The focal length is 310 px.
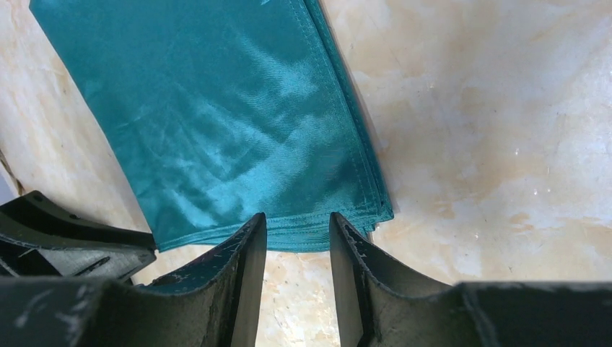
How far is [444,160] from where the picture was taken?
13.1 cm

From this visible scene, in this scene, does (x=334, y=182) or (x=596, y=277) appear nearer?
(x=596, y=277)

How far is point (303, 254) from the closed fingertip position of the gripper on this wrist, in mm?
63

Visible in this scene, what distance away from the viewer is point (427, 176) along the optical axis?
138 mm

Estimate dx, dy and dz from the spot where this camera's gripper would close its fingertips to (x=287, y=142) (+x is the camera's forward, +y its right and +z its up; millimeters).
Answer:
(24, -6, 39)

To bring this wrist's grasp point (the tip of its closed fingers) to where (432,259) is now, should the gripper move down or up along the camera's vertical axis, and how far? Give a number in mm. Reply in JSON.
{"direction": "down", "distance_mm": 20}

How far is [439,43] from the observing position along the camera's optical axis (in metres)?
0.116

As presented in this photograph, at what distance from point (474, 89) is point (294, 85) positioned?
0.268 feet

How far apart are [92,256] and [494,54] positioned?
301mm

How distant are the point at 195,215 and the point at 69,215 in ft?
0.430

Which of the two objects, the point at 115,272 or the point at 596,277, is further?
the point at 115,272

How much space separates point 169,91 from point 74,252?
15.3 cm

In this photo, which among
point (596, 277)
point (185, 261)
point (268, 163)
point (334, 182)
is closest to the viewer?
point (596, 277)

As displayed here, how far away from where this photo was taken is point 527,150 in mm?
112

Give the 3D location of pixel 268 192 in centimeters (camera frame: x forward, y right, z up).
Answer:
(19.6, -2.3, -1.1)

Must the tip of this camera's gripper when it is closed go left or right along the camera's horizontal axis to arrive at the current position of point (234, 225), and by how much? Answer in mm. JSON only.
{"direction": "left", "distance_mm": 49}

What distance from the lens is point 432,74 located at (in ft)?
0.398

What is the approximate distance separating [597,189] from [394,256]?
3.44 inches

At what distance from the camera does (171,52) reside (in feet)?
0.661

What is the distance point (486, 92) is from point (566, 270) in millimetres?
76

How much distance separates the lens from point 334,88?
0.145 m

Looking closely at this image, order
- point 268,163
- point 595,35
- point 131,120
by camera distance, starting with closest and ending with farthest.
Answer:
point 595,35, point 268,163, point 131,120

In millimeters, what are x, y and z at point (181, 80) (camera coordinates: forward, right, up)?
(206, -83, 63)

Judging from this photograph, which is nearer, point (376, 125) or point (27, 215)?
point (376, 125)

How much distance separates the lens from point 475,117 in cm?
11.8

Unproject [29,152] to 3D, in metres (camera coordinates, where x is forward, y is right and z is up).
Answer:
(0.489, -0.438, 0.037)

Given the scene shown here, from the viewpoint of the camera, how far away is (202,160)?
22.4cm
